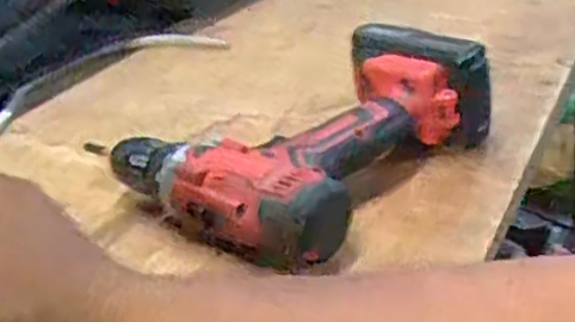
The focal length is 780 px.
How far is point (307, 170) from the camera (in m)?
0.472
